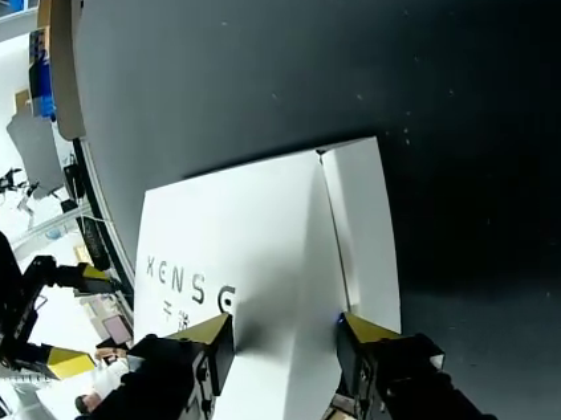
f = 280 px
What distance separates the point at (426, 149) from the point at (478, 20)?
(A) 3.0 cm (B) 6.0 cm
B
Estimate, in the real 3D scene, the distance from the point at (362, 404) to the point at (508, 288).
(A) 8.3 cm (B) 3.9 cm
A
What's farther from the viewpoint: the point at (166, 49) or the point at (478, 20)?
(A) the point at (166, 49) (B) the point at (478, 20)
A
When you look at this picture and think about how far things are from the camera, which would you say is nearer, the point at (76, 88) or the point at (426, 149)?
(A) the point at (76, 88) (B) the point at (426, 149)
B
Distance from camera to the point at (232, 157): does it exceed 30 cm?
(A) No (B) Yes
A
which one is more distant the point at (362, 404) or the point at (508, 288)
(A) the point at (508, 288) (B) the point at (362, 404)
A
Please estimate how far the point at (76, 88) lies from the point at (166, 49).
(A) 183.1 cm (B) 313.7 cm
A
